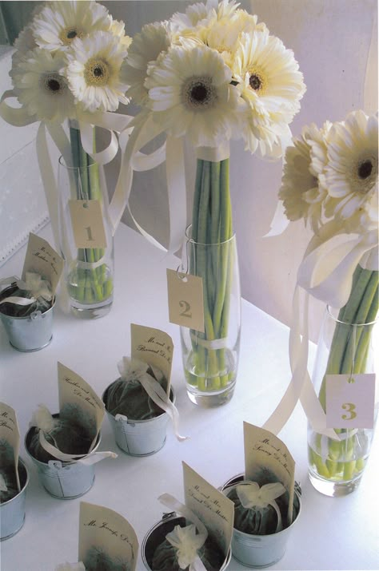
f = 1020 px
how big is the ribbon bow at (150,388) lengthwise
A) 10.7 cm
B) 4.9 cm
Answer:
A)
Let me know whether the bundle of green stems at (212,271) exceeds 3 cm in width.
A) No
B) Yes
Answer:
B)
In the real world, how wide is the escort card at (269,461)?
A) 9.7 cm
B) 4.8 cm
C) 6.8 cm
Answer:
B)
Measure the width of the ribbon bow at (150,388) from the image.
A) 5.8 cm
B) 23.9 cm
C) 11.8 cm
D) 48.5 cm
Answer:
A)
